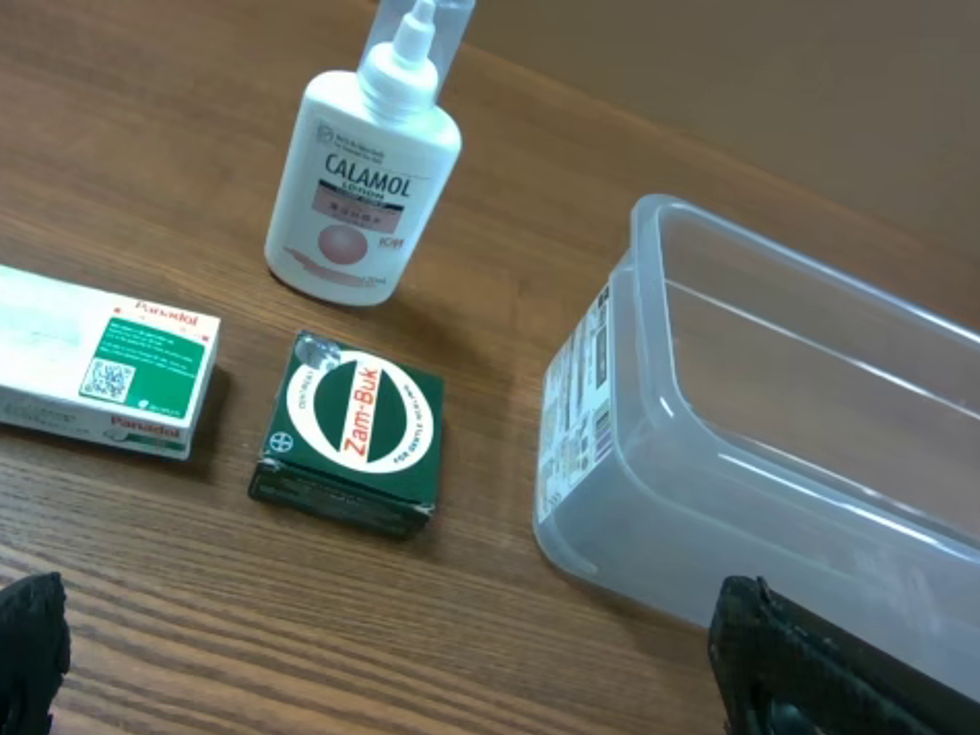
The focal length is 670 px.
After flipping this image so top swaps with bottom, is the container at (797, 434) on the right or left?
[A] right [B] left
A
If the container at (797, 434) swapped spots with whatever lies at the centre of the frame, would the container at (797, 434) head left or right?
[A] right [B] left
B
